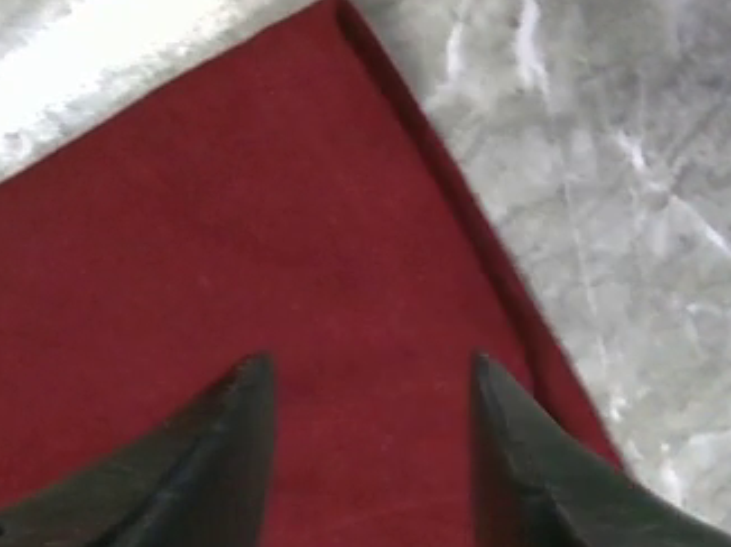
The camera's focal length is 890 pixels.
**Question:** What's the distance from the claw tips to the cloth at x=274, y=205 (millimetres)? A rough figure will do.
**Answer:** Something like 71 mm.

